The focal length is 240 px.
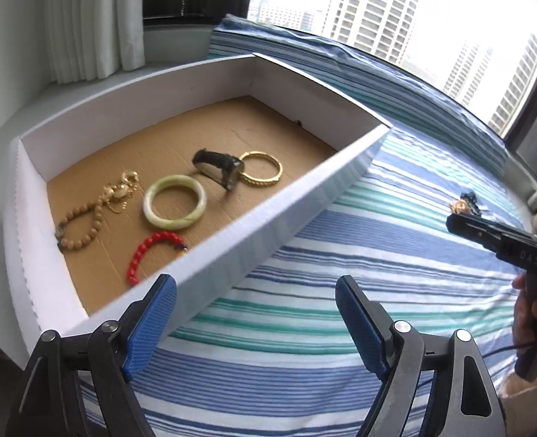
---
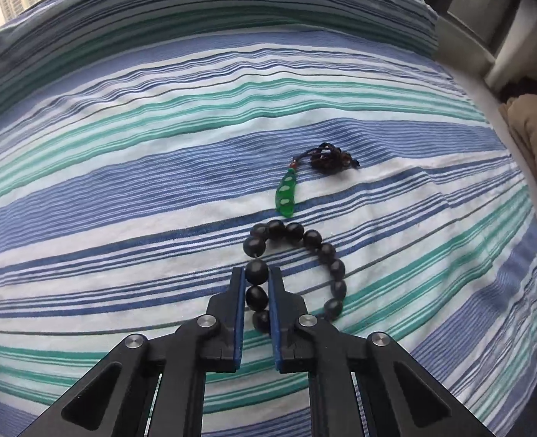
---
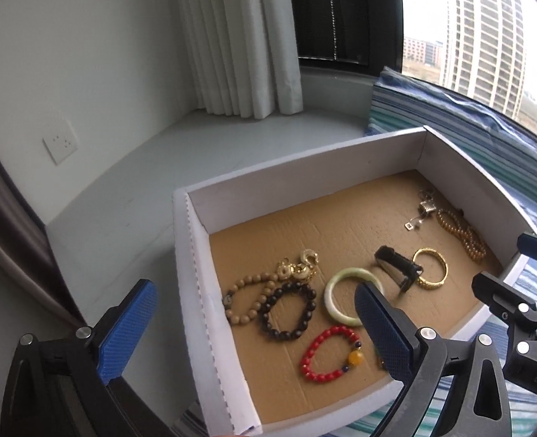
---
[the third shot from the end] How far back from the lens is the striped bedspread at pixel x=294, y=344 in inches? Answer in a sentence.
I'd say 8.4 inches.
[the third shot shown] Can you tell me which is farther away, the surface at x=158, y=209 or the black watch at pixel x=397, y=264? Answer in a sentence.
The surface at x=158, y=209 sits farther back.
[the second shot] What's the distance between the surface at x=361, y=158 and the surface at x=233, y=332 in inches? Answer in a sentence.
I'd say 6.6 inches.
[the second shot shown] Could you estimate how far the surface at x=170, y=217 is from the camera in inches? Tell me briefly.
Roughly 5.8 inches from the viewpoint.
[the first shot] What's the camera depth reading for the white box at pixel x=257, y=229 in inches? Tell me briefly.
Maybe 6.5 inches.
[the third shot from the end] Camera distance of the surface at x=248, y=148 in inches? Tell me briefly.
Roughly 14.4 inches.
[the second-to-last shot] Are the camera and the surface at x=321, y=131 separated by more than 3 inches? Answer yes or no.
yes
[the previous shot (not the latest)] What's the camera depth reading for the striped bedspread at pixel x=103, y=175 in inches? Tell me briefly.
Looks like 6.0 inches.
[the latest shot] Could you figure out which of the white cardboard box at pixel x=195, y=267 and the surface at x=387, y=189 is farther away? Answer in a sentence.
The surface at x=387, y=189 lies farther out.
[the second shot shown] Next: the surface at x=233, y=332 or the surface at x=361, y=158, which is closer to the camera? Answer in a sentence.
The surface at x=233, y=332 is in front.
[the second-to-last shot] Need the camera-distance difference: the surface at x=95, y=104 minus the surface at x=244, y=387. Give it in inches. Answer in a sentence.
The gap is 2.7 inches.
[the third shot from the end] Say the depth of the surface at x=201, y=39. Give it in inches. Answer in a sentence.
That's 20.0 inches.
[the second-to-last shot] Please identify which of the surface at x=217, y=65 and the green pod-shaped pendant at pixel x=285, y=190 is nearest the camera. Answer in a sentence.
The nearer one is the green pod-shaped pendant at pixel x=285, y=190.
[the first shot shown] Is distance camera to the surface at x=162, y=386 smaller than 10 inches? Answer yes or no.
yes
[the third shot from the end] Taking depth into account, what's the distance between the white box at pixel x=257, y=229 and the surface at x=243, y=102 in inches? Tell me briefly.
Roughly 15.1 inches.
